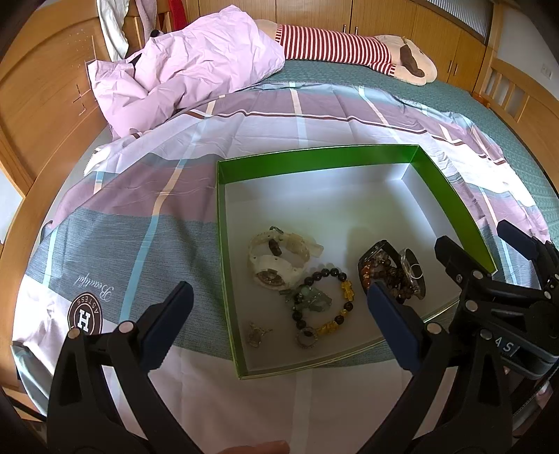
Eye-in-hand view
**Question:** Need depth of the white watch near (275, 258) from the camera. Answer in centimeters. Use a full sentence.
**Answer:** The scene depth at the white watch near (275, 258) is 18.9 cm.

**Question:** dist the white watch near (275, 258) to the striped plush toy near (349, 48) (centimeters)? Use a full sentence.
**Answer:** The straight-line distance between the white watch near (275, 258) and the striped plush toy near (349, 48) is 93.5 cm.

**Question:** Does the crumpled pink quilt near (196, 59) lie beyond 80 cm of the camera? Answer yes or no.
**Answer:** No.

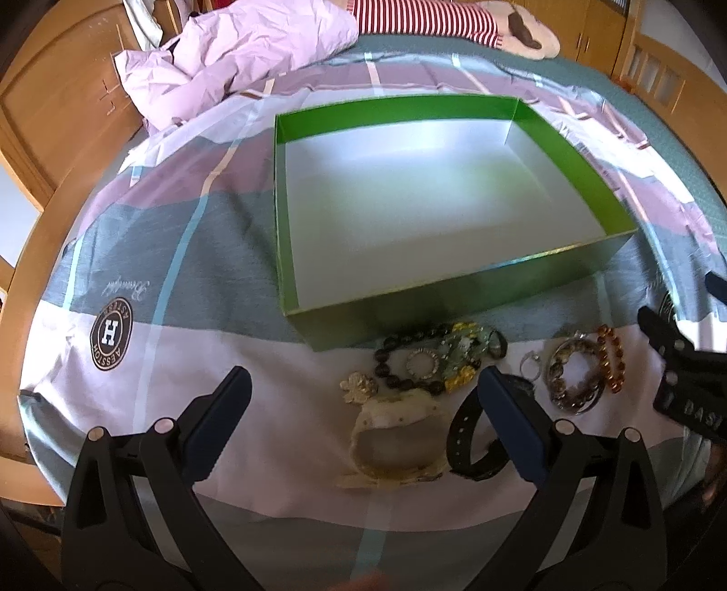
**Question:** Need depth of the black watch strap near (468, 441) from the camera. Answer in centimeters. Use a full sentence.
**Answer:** The scene depth at the black watch strap near (468, 441) is 12.8 cm.

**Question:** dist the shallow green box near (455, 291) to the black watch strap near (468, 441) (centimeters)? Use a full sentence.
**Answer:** The straight-line distance between the shallow green box near (455, 291) and the black watch strap near (468, 441) is 8.4 cm.

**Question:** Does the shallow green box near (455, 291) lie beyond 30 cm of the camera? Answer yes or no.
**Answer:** No.

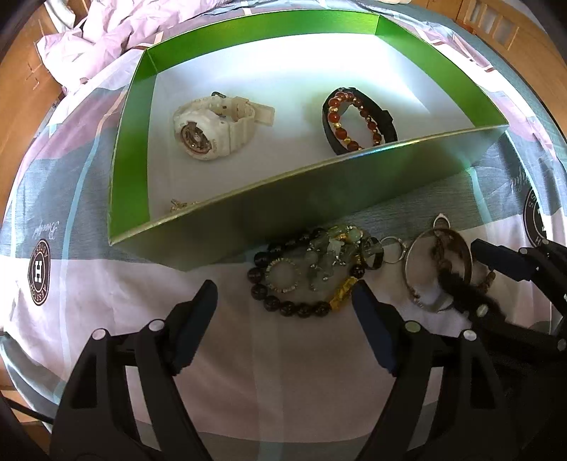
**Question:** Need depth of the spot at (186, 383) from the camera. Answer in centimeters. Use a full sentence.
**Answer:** The scene depth at the spot at (186, 383) is 10.4 cm.

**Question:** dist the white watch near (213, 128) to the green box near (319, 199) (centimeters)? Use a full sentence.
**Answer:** The straight-line distance between the white watch near (213, 128) and the green box near (319, 199) is 8.7 cm.

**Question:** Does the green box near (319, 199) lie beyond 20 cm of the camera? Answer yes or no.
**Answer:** No.

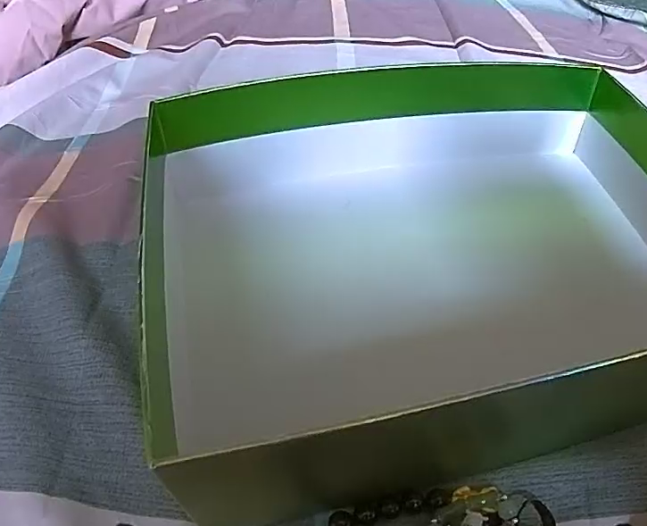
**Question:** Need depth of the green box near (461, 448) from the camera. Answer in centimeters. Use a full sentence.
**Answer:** The scene depth at the green box near (461, 448) is 17.6 cm.

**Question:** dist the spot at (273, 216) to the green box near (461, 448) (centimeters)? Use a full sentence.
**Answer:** The straight-line distance between the spot at (273, 216) and the green box near (461, 448) is 17.8 cm.

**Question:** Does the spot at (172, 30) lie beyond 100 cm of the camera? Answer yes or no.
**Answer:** No.

